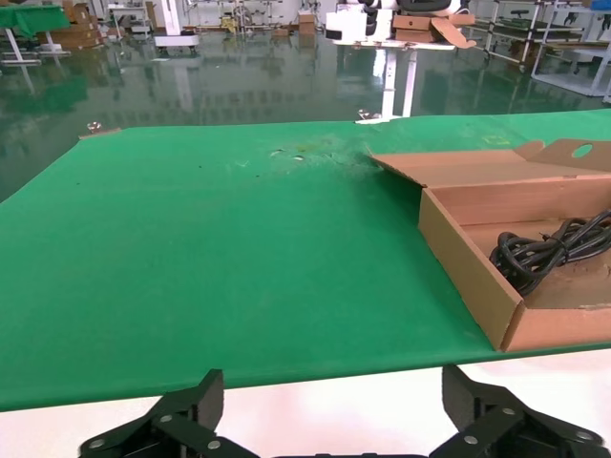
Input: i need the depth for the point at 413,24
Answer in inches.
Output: I'd say 63.2 in.
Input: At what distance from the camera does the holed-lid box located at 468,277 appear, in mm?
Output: 307 mm, roughly.
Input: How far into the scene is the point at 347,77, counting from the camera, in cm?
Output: About 328.4 cm.
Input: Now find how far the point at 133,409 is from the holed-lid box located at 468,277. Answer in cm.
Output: That's roughly 26.2 cm.
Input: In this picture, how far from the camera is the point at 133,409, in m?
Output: Around 0.225 m.
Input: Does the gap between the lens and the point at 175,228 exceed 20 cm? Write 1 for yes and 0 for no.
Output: 1
